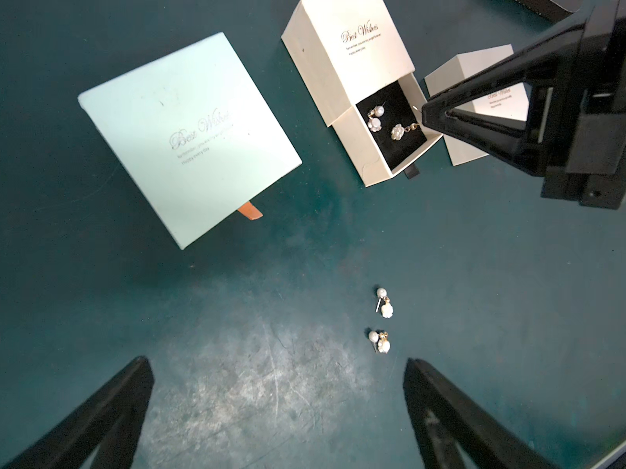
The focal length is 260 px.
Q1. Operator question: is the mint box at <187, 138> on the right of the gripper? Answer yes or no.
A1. no

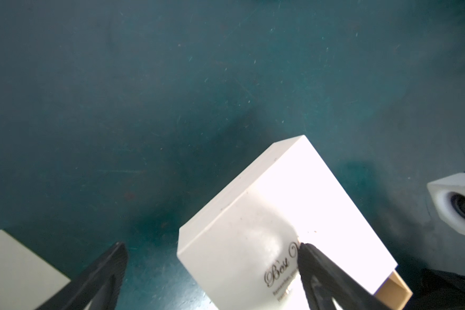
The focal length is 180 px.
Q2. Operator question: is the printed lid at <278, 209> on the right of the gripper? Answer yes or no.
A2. yes

